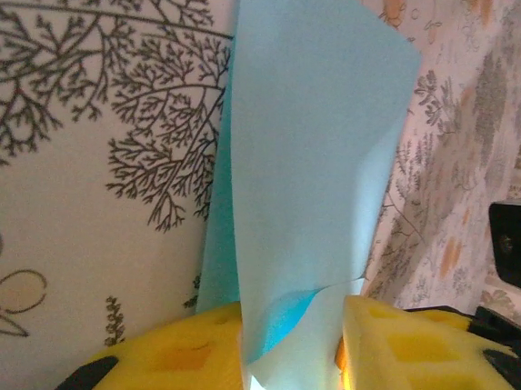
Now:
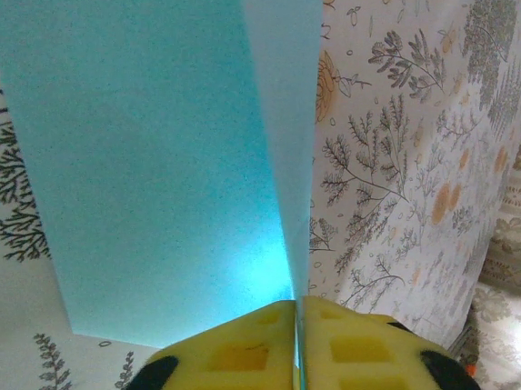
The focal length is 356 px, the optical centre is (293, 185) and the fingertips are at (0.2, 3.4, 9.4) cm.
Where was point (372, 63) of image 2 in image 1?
[416, 94]
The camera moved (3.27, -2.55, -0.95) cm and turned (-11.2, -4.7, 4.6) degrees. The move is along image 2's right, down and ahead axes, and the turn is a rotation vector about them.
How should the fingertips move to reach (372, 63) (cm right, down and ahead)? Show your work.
Match in image 1: (416, 94)
Lens distortion: small
Without the rotation = (416, 94) rotated by (11.2, 4.7, -4.6) degrees = (449, -2)
Shift in x = 449 - 372 = 77 px
Pixels from centre = 449 - 293 = 156 px
Depth = (focal length × move right - pixels from centre × move ahead) / shift = (356 × 3.27 - 156 × (-0.95)) / 77 = (1164.12 - (-148.2)) / 77 = 1312.32 / 77 = 17.0 cm
Right of the camera = (x - centre x) × depth / focal length = (372 - 293) × 17.0 / 356 = 3.8 cm
Down from the camera = (y - centre y) × depth / focal length = (63 - 185) × 17.0 / 356 = -5.8 cm
Offset = (right, down, depth) - fingertips = (3.8, -5.8, 17.0) - (0.2, 3.4, 9.4) = (3.6, -9.2, 7.6) cm
Between the fingers? no
